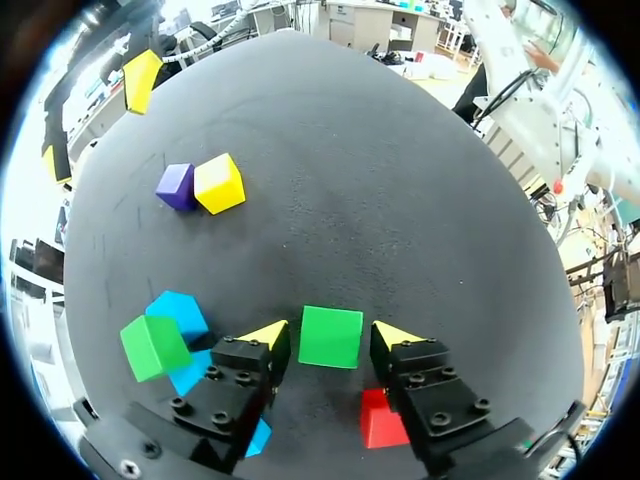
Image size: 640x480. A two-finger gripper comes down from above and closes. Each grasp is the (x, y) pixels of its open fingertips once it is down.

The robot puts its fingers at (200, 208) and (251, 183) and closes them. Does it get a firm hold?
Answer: Yes

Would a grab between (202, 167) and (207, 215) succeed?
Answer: No

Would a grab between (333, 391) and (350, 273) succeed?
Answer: Yes

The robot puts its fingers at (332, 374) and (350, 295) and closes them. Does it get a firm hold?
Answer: Yes

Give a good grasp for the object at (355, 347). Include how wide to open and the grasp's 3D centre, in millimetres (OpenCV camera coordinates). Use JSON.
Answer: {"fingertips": [[287, 329], [375, 334]], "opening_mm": 54, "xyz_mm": [1, 53, 118]}

